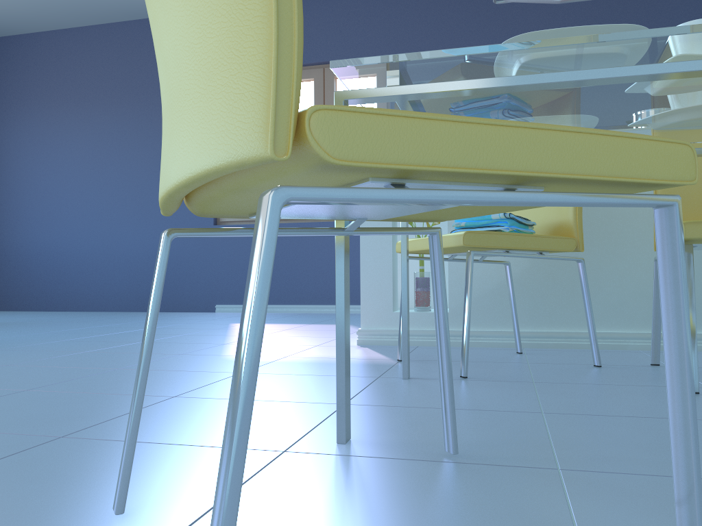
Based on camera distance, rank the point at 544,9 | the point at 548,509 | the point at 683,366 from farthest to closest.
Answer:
the point at 544,9 → the point at 548,509 → the point at 683,366

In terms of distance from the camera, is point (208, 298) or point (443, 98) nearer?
point (443, 98)

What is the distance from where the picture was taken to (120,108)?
522 centimetres

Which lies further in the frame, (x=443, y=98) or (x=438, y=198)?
(x=443, y=98)

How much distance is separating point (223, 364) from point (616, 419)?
1151 mm

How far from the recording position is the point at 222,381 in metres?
1.54

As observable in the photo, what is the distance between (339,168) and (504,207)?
1.14 feet

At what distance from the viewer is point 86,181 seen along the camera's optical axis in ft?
17.3

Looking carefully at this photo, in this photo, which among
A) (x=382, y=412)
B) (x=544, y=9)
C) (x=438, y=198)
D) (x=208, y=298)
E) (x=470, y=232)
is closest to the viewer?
(x=438, y=198)

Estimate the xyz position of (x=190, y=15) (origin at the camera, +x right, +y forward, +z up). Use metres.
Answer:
(-0.13, 0.49, 0.20)

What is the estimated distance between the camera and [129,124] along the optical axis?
5.19 metres

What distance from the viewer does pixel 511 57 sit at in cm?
89

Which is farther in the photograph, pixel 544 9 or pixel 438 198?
pixel 544 9

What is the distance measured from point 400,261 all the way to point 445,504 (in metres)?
2.06

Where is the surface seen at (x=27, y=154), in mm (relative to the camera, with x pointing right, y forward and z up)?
(-2897, 5438, 972)

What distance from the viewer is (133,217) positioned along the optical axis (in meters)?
5.16

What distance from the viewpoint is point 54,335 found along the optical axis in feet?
9.50

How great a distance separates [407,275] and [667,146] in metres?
1.05

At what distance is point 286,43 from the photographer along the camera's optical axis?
15.2 inches

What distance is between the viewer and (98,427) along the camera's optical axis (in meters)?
1.06

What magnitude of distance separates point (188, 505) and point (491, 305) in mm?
1745

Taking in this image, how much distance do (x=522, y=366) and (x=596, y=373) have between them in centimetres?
22

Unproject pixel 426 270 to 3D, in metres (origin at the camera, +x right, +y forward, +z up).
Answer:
(0.34, 2.70, -0.03)
